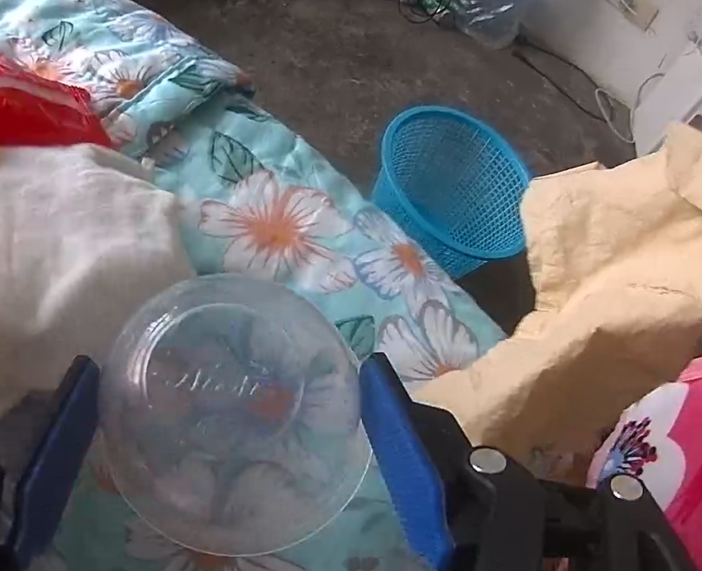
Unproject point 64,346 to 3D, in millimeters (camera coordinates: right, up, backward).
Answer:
(-81, -19, -128)

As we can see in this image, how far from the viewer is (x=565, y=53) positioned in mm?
1406

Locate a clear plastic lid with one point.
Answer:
(236, 416)

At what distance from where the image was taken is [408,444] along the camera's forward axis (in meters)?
0.091

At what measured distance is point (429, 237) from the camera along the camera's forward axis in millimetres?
633

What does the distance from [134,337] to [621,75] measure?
1721 mm

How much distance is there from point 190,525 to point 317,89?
974 millimetres

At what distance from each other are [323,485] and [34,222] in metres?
0.123

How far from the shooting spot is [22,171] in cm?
14.6

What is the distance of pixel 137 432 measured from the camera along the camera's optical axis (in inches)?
3.90

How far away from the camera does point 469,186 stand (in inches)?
32.14

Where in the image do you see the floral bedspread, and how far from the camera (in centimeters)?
(271, 227), 22.1 centimeters

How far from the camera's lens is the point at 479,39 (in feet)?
4.154

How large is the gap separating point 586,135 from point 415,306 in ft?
4.205

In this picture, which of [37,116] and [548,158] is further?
[548,158]

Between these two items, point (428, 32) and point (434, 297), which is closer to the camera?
point (434, 297)

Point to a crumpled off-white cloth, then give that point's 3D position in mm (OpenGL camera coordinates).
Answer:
(0, 283), at (-100, -1, -120)

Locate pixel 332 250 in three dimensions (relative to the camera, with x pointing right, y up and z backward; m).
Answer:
(-0.008, 0.016, -0.227)

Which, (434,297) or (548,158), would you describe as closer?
(434,297)

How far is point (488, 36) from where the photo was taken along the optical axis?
1257 mm
